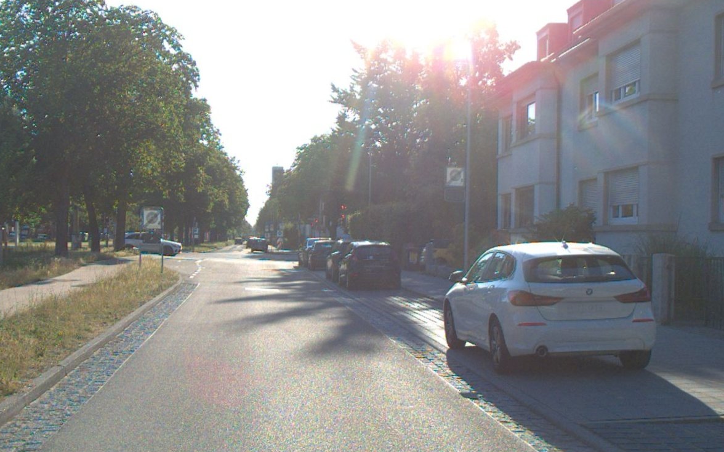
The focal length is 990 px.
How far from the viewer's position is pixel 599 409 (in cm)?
921

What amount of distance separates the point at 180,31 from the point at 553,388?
105ft

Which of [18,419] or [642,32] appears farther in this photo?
[642,32]

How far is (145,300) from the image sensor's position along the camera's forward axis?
20777mm

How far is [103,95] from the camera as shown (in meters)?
37.7

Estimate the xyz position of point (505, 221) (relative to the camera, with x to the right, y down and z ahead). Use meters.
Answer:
(5.89, -0.20, 41.72)

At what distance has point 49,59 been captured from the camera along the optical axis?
36992 mm

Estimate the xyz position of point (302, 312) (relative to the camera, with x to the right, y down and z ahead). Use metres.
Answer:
(-1.17, 1.63, 19.56)

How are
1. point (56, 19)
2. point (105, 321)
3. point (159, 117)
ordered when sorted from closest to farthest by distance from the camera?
1. point (105, 321)
2. point (56, 19)
3. point (159, 117)

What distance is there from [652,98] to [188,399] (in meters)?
18.5

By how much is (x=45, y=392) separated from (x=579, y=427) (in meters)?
4.97

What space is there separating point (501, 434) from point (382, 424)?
95 centimetres

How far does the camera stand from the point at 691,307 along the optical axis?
65.1ft

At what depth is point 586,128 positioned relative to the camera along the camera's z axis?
3139 centimetres

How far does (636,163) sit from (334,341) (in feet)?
44.5

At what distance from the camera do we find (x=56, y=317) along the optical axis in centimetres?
1568

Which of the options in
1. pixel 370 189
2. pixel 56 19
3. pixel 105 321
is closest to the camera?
pixel 105 321

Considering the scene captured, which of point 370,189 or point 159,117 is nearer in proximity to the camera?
point 159,117

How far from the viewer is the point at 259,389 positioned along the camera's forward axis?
31.8 feet

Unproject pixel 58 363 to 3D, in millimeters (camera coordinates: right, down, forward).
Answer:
(-3327, 1443, 10662)

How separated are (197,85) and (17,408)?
52.6 meters

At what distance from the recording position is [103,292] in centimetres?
1993

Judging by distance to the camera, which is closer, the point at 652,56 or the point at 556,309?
the point at 556,309
